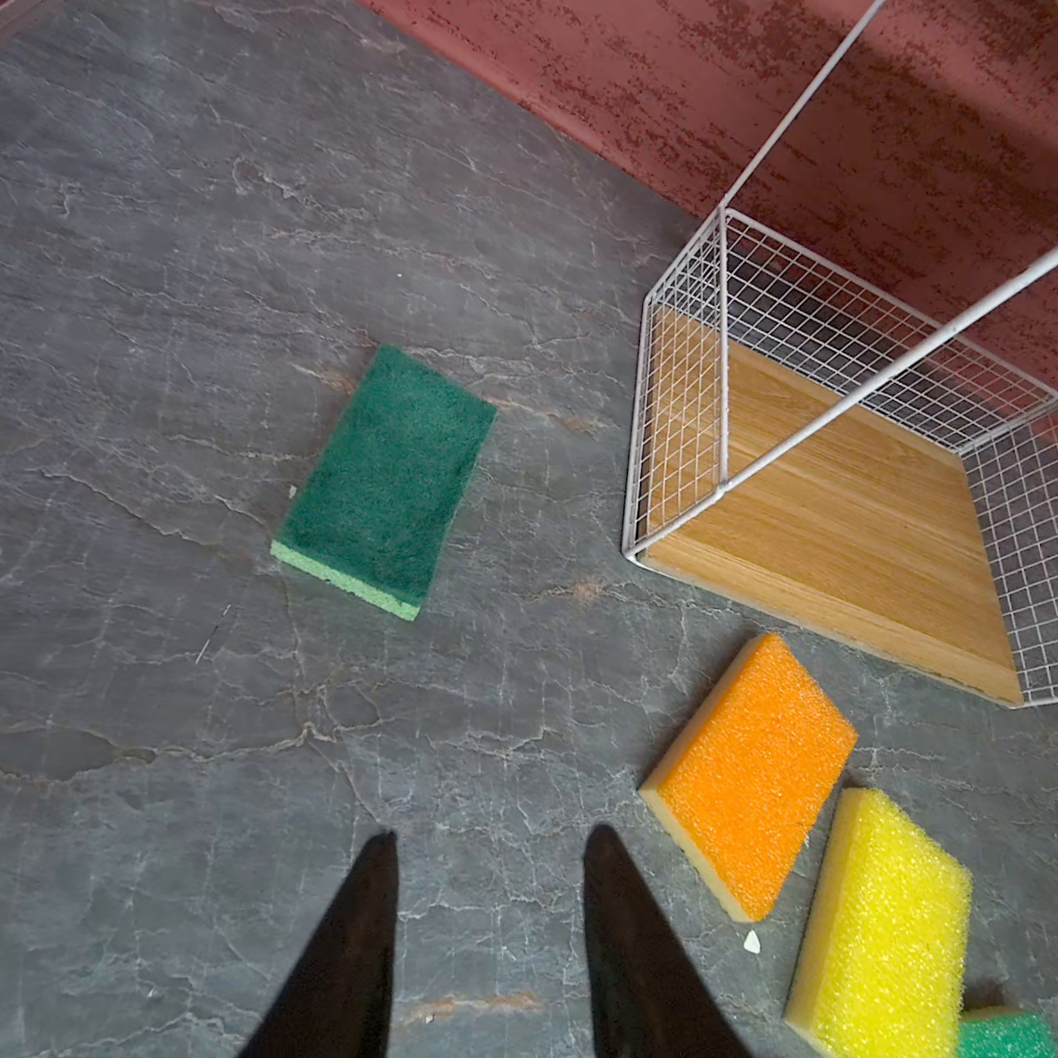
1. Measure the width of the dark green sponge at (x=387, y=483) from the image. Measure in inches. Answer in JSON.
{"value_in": 2.6}
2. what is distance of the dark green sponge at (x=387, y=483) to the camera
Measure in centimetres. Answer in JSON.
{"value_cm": 27.9}
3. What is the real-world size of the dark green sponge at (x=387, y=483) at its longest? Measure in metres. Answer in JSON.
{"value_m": 0.117}
